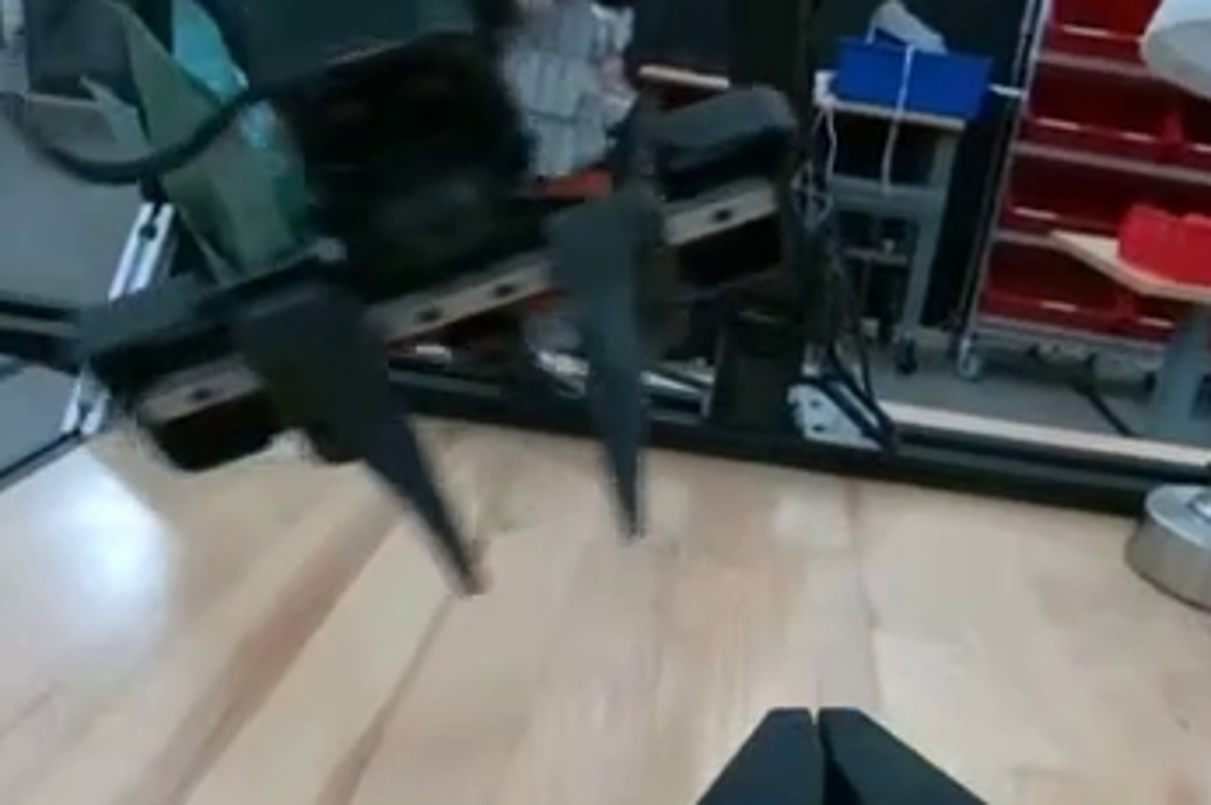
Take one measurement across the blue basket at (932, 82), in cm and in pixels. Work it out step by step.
True size ≈ 50.5 cm
Edge pixels: (837, 65), (985, 92)
Size in the image = √((985 - 837)² + (92 - 65)²) = 150 px
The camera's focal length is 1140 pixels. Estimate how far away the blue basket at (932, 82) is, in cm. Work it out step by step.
Depth = focal length · true size / size in the image = 1140 · 50.5 / 150 = 383.8 cm
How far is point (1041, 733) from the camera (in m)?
0.460
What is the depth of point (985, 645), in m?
0.525
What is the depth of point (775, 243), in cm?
31.3
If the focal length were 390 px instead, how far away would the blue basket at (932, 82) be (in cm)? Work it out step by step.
Depth = focal length · true size / size in the image = 390 · 50.5 / 150 = 131.3 cm
